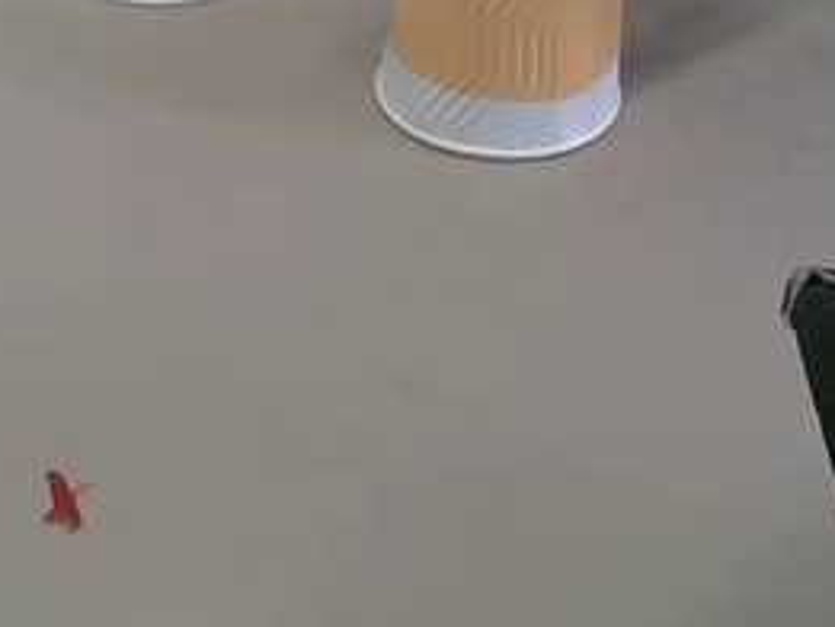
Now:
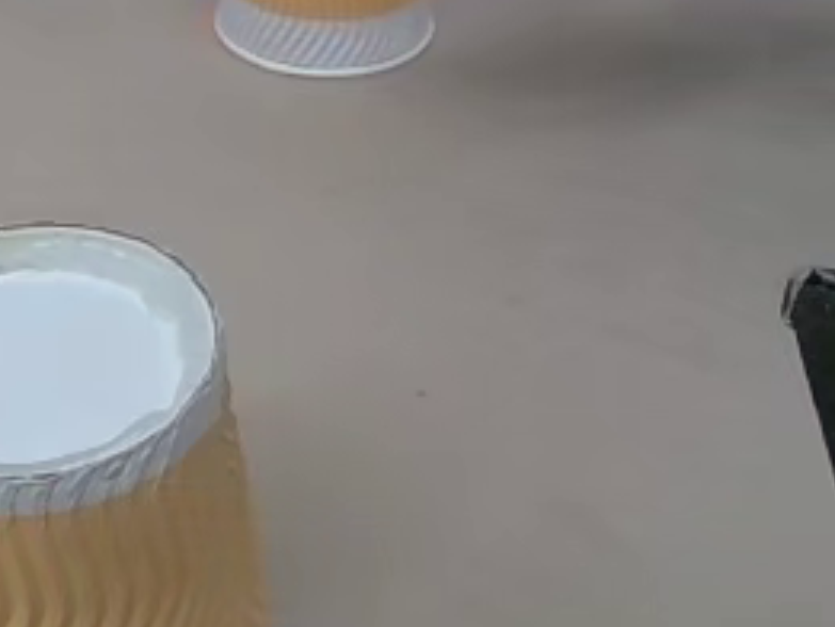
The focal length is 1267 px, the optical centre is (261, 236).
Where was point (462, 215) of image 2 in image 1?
[297, 124]
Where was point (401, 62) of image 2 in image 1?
out of view
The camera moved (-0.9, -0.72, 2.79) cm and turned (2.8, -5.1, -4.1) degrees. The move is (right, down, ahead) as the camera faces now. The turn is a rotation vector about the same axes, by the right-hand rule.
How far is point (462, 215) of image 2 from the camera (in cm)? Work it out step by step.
Same point in image 1: (297, 124)
Lens distortion: small
Without the rotation = (297, 124) rotated by (-2.8, 5.1, 4.1) degrees = (416, 193)
Disparity in x = 416 − 462 = -46 px
Pixels from centre = 416 − 261 = 155 px
Depth = (focal length × move right − pixels from centre × move ahead) ÷ disparity = (1267 × (-0.9) − 155 × 2.79) ÷ (-46) = (-1140.3 − 432.45) ÷ (-46) = -1572.75 ÷ (-46) = 34.2 cm
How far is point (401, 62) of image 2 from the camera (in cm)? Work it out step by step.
Same point in image 1: out of view, so can't triangulate
Depth by eye ≈ 41.4 cm
